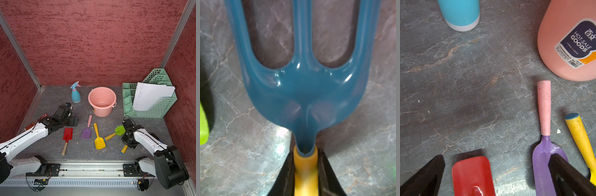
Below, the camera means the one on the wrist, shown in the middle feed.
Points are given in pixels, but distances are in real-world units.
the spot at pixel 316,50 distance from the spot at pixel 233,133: 0.09 metres
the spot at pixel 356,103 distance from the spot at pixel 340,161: 0.06 metres
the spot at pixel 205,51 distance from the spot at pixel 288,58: 0.05 metres
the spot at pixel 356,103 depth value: 0.07 metres
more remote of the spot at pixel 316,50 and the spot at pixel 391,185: the spot at pixel 391,185
